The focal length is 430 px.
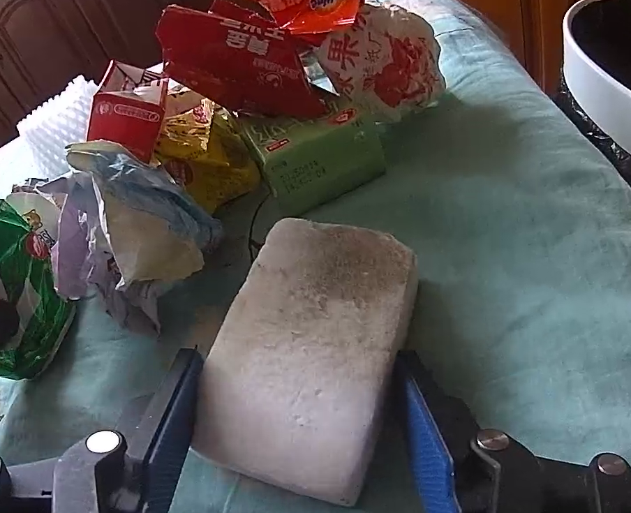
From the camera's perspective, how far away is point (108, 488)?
2.54 inches

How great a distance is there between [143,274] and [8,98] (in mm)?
1462

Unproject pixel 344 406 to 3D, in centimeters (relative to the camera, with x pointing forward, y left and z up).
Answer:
(10.2, -0.7, -3.7)

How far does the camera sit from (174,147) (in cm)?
17.2

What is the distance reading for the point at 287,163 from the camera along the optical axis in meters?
0.161

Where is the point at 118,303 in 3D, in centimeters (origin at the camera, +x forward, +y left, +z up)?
(15.5, 7.7, -1.9)

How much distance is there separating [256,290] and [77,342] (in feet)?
0.358

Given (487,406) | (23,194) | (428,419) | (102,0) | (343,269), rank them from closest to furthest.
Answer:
(428,419), (487,406), (343,269), (23,194), (102,0)

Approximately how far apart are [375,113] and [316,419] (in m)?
0.133

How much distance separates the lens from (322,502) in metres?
0.105

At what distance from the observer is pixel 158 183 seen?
14.1 centimetres

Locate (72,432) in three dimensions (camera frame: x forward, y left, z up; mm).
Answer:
(144, 98, -73)

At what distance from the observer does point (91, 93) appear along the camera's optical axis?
0.268m

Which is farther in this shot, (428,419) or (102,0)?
(102,0)

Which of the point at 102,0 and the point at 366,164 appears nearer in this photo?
the point at 366,164

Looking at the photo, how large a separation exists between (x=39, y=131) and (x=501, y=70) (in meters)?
0.303

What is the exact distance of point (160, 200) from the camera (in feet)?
0.463

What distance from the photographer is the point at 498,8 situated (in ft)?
2.067

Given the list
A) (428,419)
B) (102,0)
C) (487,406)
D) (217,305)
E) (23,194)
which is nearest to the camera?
(428,419)

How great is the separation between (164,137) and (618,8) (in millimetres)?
303

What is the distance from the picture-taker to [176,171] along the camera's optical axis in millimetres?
179

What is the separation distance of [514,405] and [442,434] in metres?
0.039

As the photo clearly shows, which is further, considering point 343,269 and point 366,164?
point 366,164
